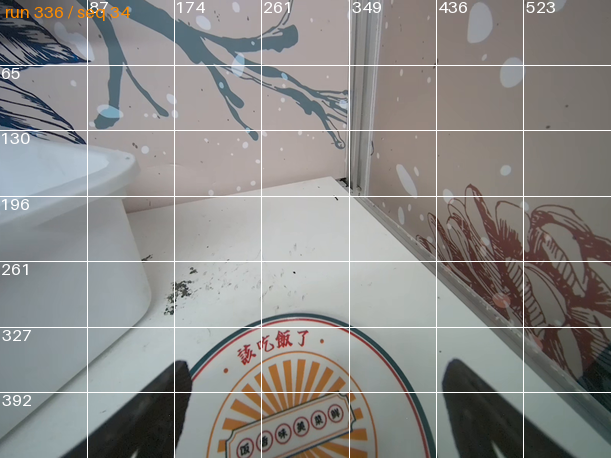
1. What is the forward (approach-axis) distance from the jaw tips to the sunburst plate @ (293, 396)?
61 mm.
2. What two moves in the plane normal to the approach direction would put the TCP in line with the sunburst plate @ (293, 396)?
Left: 17 mm, down: 113 mm.
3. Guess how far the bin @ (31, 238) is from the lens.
154 mm.
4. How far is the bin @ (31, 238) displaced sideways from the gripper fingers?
Left: 169 mm.
